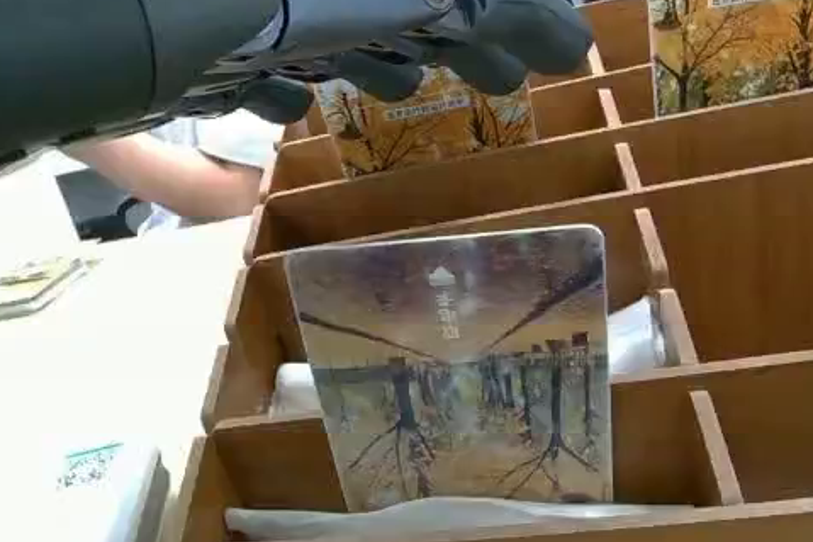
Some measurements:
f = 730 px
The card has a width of 5 centimeters.
